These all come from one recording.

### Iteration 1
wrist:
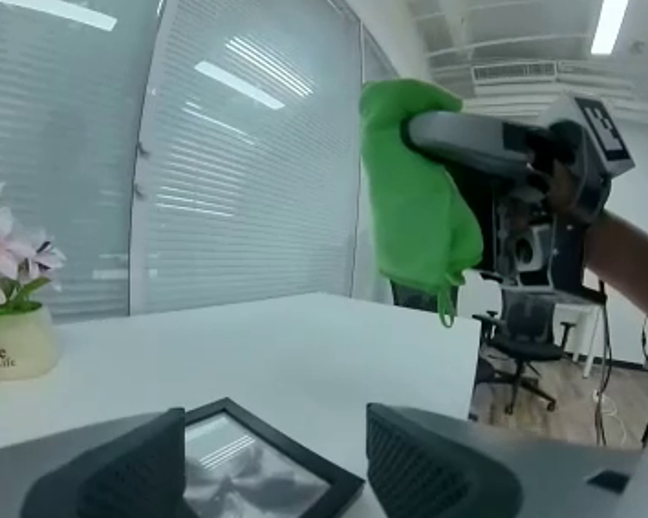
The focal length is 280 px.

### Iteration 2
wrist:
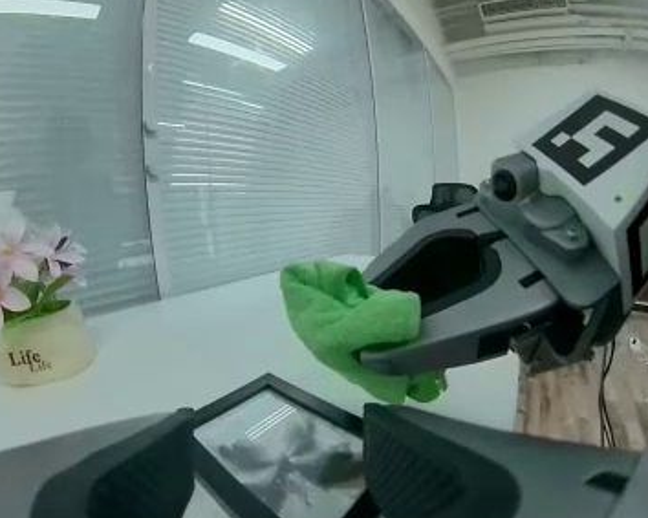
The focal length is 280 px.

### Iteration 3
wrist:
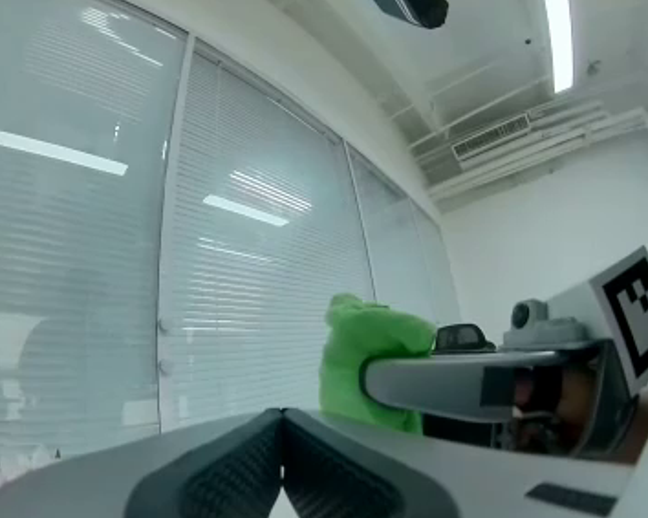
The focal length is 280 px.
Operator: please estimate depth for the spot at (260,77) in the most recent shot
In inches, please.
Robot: 44.0
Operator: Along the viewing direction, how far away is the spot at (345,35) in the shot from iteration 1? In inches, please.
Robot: 45.9
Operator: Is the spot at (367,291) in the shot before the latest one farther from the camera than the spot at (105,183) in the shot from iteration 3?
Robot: No
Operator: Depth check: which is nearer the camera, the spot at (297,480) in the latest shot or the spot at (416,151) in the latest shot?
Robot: spot at (297,480) in the latest shot
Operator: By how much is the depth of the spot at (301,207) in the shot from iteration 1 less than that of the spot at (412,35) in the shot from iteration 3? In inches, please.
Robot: 34.5
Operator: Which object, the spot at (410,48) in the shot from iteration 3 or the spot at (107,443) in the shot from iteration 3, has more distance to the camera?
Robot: spot at (410,48) in the shot from iteration 3
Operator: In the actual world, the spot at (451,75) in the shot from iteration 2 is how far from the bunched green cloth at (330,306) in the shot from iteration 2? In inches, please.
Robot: 128.4
